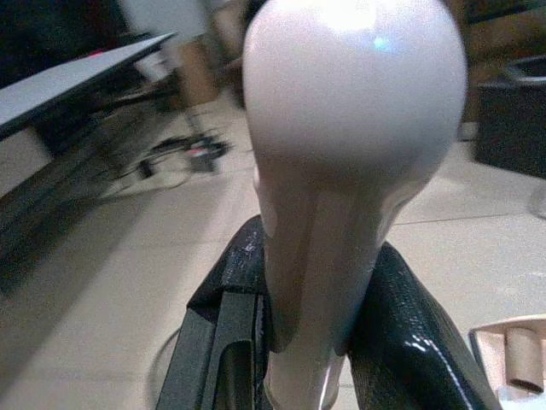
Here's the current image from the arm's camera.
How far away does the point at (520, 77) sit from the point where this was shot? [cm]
Approximately 93.4 centimetres.
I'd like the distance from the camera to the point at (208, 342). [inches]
Close to 2.3 inches.
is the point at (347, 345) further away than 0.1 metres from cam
no
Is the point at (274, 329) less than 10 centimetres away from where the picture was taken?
yes
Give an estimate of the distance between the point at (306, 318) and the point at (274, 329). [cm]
I get 0.9 centimetres.
